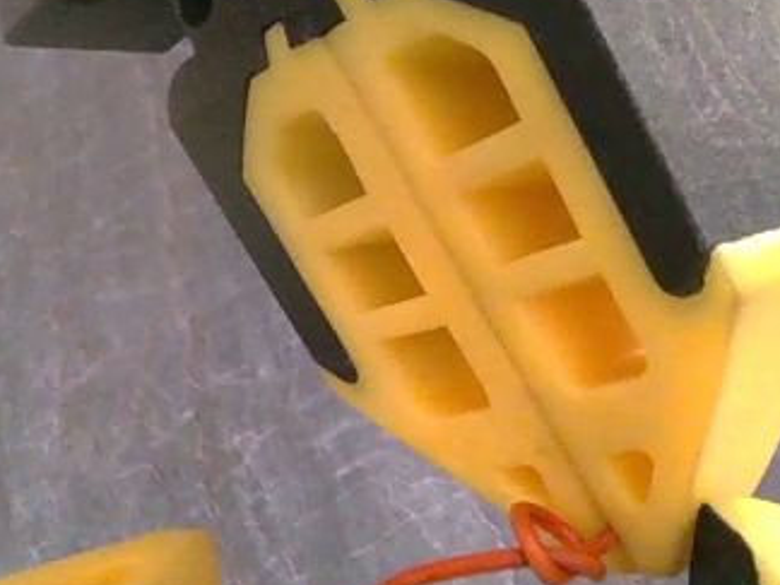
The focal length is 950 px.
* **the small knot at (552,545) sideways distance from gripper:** Right: 10 mm
